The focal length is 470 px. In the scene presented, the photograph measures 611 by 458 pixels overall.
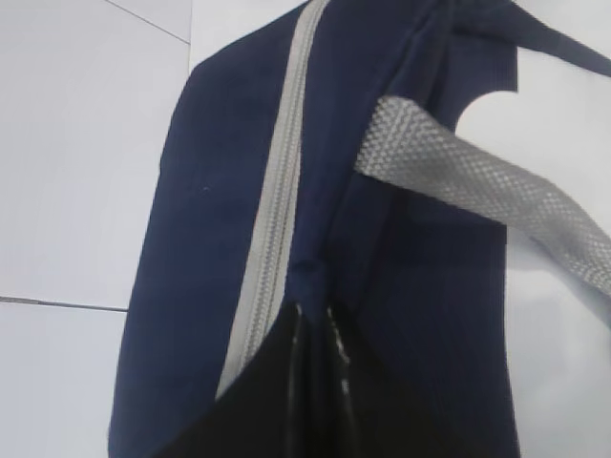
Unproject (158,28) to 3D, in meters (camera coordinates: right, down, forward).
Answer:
(-0.191, -0.242, 0.616)

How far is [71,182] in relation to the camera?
0.499 metres

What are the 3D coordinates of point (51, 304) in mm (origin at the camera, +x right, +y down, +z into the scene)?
(-253, 90, 470)

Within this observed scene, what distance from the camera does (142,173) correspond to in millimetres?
561

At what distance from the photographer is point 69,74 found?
0.520 m

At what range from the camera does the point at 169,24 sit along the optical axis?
0.640m

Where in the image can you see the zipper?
(278, 210)

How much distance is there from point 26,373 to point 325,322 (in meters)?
0.450

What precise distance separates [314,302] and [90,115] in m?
0.500

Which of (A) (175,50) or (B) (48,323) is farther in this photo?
(A) (175,50)

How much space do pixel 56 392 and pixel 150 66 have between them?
390 millimetres

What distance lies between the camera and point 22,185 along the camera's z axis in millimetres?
466

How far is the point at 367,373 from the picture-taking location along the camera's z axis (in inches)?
3.29

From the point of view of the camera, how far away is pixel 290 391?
7.8cm

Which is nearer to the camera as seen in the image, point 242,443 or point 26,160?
point 242,443

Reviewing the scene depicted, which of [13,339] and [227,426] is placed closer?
[227,426]

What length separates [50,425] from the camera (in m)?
0.453

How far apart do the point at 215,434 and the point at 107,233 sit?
0.497 metres
